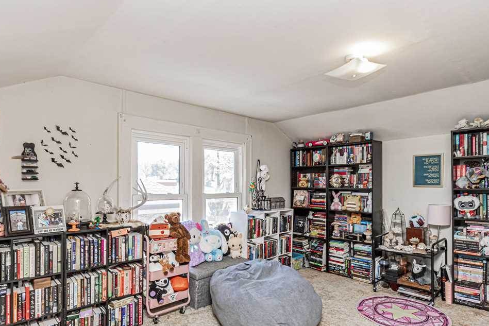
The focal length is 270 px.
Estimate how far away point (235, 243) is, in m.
3.230
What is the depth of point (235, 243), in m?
3.230
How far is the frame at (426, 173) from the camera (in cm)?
325.0
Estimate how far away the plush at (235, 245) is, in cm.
330.0
